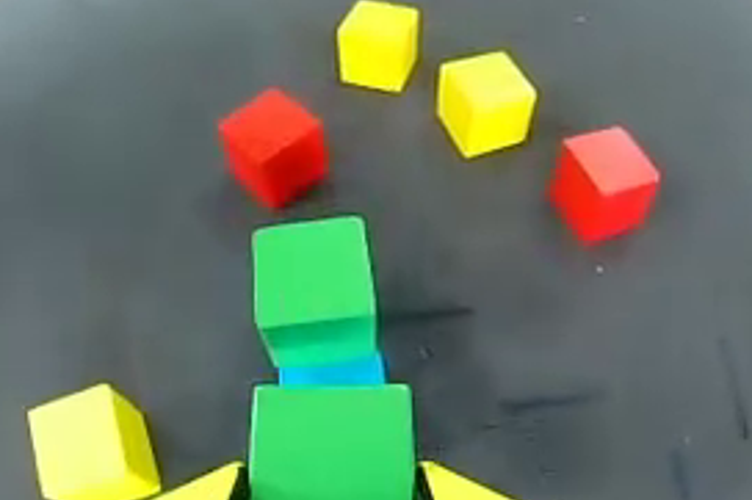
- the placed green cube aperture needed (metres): 0.030
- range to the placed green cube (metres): 0.147
